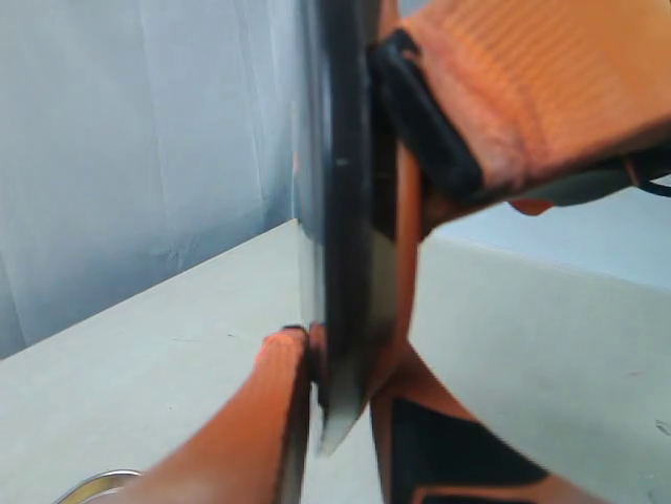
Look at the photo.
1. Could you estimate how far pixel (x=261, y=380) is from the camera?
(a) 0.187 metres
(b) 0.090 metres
b
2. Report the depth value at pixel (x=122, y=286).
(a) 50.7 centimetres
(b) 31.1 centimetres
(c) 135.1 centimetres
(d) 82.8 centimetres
d
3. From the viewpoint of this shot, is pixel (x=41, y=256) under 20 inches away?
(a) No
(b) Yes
a
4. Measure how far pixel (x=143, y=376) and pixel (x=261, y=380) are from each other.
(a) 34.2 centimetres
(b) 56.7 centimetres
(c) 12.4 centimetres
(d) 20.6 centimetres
b
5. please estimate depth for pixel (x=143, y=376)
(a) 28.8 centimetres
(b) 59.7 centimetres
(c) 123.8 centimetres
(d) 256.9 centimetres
b
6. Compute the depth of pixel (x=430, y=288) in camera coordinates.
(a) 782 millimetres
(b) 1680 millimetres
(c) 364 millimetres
a
